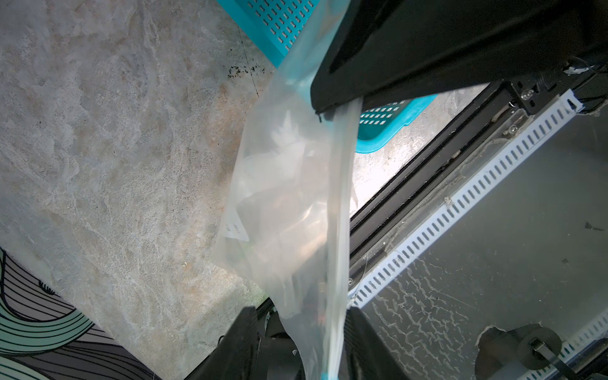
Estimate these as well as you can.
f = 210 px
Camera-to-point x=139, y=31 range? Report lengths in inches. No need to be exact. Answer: 12
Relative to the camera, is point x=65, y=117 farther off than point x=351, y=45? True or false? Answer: true
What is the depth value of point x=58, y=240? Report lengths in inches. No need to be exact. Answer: 14
